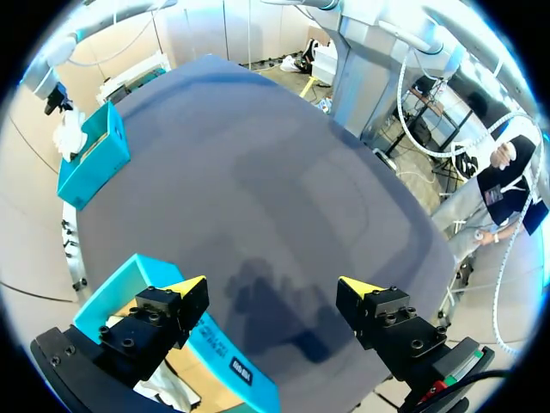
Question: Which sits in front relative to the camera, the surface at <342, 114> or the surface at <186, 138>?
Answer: The surface at <186, 138>.

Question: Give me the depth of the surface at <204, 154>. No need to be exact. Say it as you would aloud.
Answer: Four hundred seventy-one millimetres.

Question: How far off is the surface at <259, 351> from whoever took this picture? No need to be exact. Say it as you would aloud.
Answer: Two hundred ninety-six millimetres.

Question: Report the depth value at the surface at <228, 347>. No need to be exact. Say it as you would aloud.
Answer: Two hundred sixty-nine millimetres.

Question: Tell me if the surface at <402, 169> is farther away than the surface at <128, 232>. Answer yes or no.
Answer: Yes.

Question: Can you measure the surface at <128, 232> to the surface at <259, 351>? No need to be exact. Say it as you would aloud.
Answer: Four hundred thirty-seven millimetres.

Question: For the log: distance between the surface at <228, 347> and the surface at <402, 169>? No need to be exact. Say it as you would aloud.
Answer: One thousand nine hundred seventy-five millimetres.

